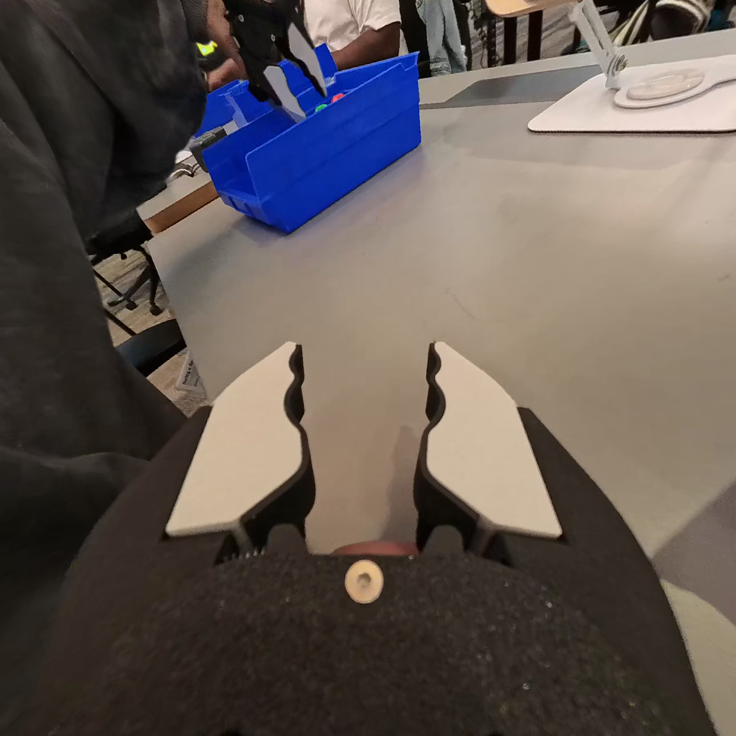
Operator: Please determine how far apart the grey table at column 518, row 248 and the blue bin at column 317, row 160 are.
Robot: That's roughly 11.5 inches.
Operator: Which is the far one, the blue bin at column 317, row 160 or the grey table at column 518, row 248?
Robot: the blue bin
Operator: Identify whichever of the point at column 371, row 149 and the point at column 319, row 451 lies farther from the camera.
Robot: It would be the point at column 371, row 149.
